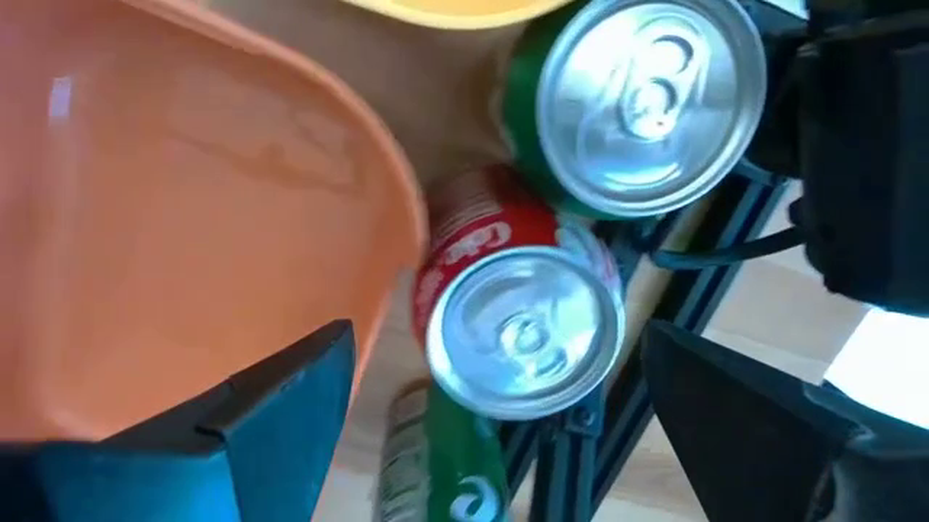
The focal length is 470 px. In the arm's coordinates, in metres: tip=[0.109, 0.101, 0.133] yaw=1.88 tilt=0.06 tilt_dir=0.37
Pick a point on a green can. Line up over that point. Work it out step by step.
Green can: at (637, 94)
Spot straight below the gripper: (500, 293)
Error right in the image ≈ 0.031 m
Error up in the image ≈ 0.052 m
Image right, in the arm's axes = (cos(yaw), sin(yaw)) = (cos(1.88), sin(1.88)) = (-0.304, 0.953)
Image up, in the arm's axes = (-sin(yaw), cos(yaw)) = (-0.953, -0.304)
Move = error right * image right + error up * image up = 0.031 * (-0.304, 0.953) + 0.052 * (-0.953, -0.304) = (-0.059, 0.014) m
Goal = tip + move = (0.109, 0.101) + (-0.059, 0.014) = (0.050, 0.115) m
Distance to move = sqrt((-0.059)^2 + 0.014^2) = 0.061 m
Lined up already (within 0.02 m)? 0.061 >= 0.02, so no
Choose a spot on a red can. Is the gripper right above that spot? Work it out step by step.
Red can: at (517, 326)
Spot straight below the gripper: (500, 293)
Error right in the image ≈ 0.005 m
Error up in the image ≈ -0.012 m
Image right, in the arm's axes = (cos(yaw), sin(yaw)) = (cos(1.88), sin(1.88)) = (-0.304, 0.953)
Image up, in the arm's axes = (-sin(yaw), cos(yaw)) = (-0.953, -0.304)
Move = error right * image right + error up * image up = 0.005 * (-0.304, 0.953) + (-0.012) * (-0.953, -0.304) = (0.010, 0.008) m
Goal = tip + move = (0.109, 0.101) + (0.010, 0.008) = (0.119, 0.109) m
Distance to move = sqrt(0.010^2 + 0.008^2) = 0.013 m
Lined up (within 0.02 m)? 0.013 < 0.02, so yes
